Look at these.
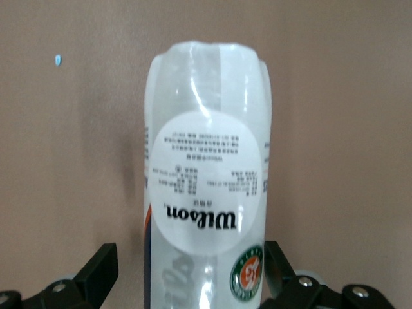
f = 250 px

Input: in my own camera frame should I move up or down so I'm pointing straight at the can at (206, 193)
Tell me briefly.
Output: Up, as the camera sees it.
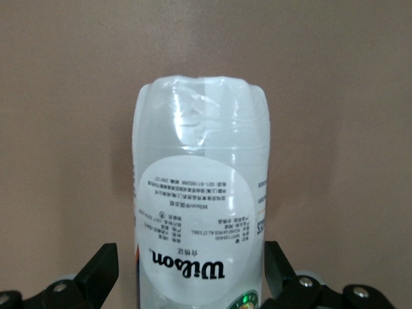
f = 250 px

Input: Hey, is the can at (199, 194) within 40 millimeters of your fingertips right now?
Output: no
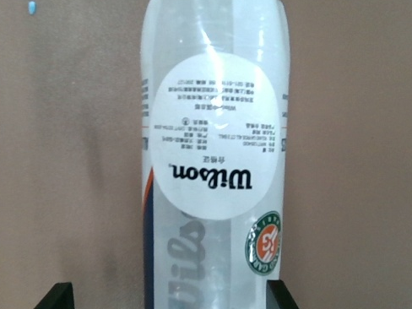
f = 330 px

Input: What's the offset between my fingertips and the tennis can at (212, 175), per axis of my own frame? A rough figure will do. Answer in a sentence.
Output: The tennis can at (212, 175) is 19 millimeters right, 59 millimeters up and 18 millimeters back.
